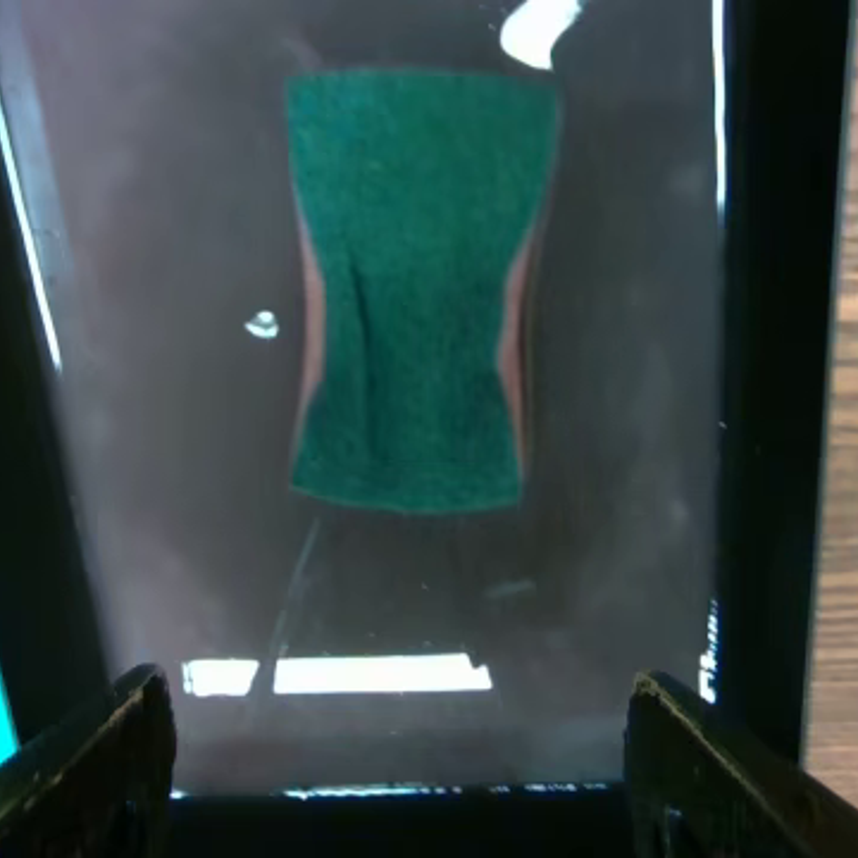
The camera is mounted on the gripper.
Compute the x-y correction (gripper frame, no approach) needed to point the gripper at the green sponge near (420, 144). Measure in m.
right 0.004 metres, then up 0.058 metres
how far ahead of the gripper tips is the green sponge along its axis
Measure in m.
0.093 metres
